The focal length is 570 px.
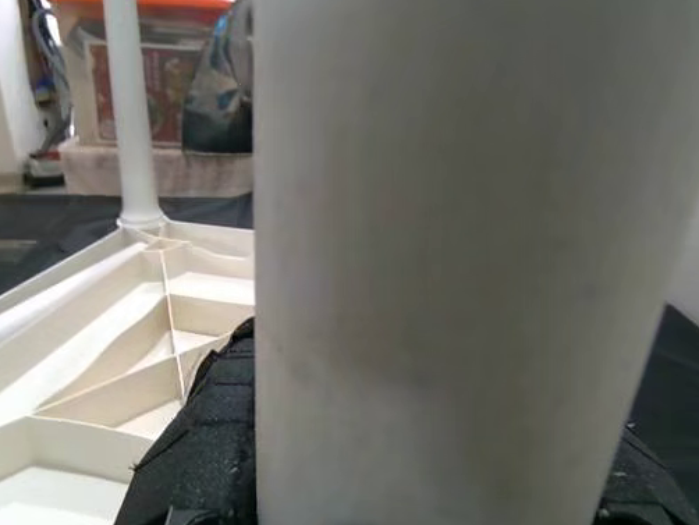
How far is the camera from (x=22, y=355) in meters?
0.390

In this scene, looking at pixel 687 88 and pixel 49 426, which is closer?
pixel 687 88

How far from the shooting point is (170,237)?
1.893 ft

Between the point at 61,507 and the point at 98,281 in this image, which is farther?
the point at 98,281

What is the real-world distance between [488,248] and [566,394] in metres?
0.018

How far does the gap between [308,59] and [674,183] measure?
34 millimetres

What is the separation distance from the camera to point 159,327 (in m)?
0.457

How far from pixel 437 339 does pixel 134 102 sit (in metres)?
0.642

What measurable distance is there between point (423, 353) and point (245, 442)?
0.025 m

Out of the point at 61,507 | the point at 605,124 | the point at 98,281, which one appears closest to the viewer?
the point at 605,124

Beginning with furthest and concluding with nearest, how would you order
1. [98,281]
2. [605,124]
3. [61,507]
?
[98,281]
[61,507]
[605,124]

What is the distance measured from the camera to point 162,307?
1.546 feet

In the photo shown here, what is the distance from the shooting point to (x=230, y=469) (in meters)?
0.061

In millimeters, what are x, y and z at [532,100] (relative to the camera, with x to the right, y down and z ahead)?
(15, -13, 46)

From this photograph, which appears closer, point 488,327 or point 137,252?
point 488,327

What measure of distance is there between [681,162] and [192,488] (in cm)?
5.7

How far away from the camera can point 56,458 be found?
304 mm

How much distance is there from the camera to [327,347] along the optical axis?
0.186ft

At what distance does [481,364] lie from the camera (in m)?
0.054

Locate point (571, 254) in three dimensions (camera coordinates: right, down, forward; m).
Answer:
(0.019, -0.001, 0.051)

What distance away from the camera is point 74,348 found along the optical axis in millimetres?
407

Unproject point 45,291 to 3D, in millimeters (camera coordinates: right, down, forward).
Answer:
(-256, 25, 466)

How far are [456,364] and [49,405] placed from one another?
333 millimetres
